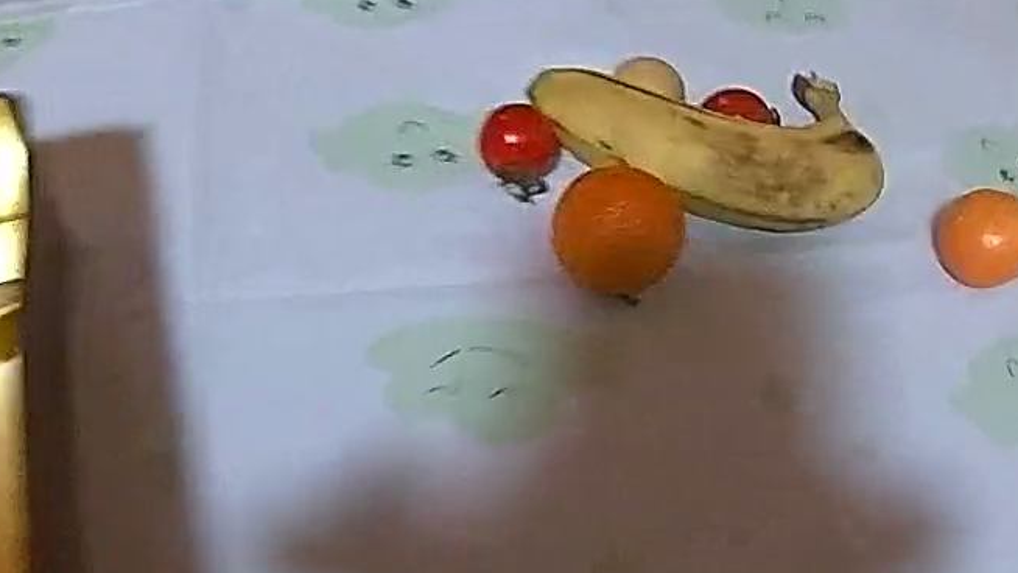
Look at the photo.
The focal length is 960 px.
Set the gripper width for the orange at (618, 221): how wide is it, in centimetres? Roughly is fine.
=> 4 centimetres.
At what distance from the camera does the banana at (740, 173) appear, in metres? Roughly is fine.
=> 0.30 metres.
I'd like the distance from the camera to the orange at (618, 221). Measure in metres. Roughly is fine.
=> 0.27 metres.
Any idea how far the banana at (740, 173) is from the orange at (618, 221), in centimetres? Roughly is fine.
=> 5 centimetres.
